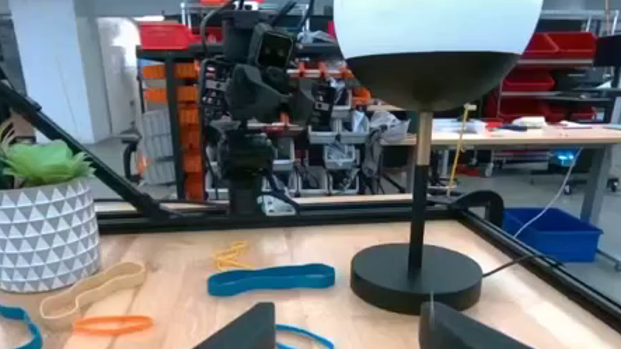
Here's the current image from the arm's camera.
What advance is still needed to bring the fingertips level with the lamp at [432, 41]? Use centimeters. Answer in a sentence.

The gripper's remaining advance to be level with the lamp at [432, 41] is 32.2 cm.

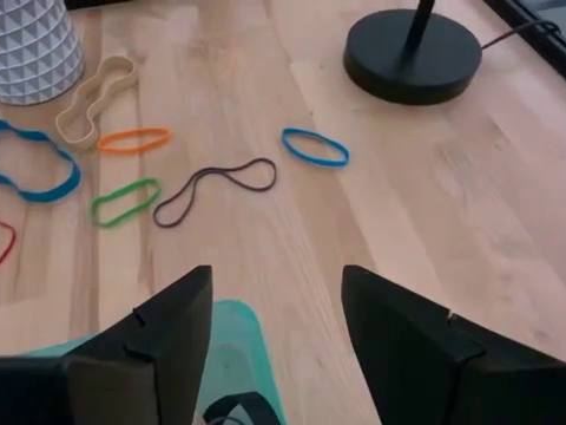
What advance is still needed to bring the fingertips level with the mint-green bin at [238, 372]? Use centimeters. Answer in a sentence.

The gripper's remaining advance to be level with the mint-green bin at [238, 372] is 12.5 cm.

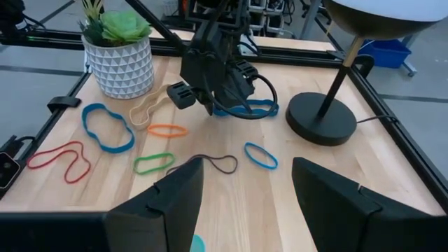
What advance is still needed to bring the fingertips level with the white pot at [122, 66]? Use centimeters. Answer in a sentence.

The gripper's remaining advance to be level with the white pot at [122, 66] is 37.5 cm.

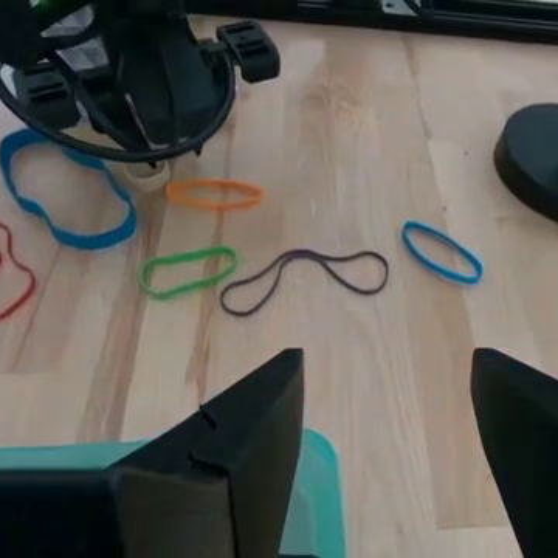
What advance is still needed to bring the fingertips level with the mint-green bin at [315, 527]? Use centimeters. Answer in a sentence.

The gripper's remaining advance to be level with the mint-green bin at [315, 527] is 11.5 cm.

